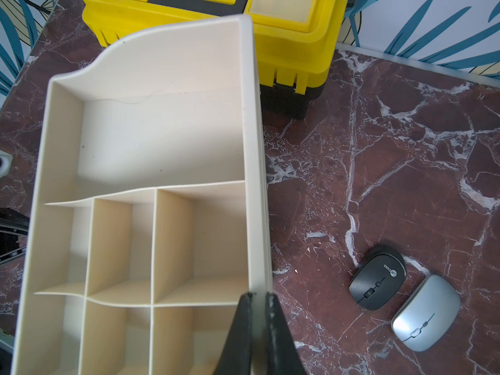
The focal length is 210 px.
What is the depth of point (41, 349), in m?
0.136
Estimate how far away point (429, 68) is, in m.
0.404
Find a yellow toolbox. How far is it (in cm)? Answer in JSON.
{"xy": [297, 26], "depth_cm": 23.9}
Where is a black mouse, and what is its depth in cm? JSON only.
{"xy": [378, 280], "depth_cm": 32.5}
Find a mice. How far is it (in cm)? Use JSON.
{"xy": [426, 315], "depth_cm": 31.4}
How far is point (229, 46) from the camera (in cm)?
13.3
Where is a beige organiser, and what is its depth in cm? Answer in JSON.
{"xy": [172, 138], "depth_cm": 16.5}
